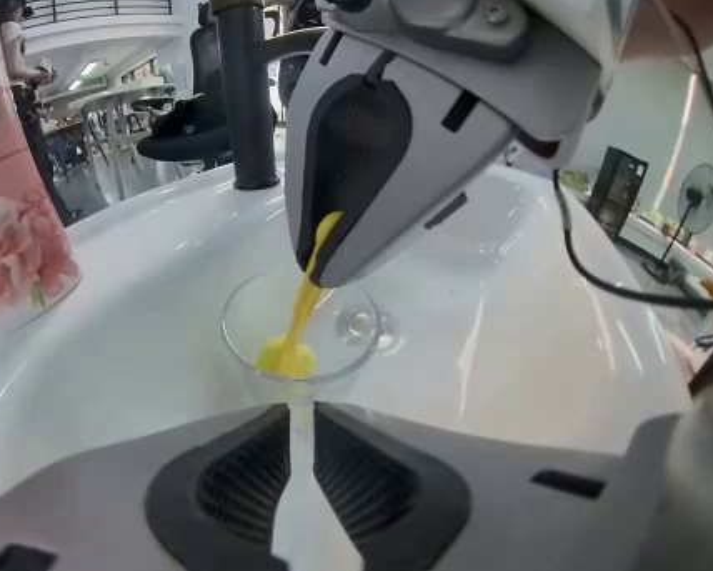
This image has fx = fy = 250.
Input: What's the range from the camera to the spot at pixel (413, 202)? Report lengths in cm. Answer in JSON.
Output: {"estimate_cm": 8.5}
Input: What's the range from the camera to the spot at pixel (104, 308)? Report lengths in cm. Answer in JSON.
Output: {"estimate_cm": 8.4}
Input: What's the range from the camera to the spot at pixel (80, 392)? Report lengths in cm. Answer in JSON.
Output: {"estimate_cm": 6.0}
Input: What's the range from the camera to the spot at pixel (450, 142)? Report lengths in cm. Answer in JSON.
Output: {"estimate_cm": 7.2}
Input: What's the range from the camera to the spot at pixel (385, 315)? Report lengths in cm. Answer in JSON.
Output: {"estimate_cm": 28.0}
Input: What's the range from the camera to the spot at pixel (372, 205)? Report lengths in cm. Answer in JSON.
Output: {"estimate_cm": 9.2}
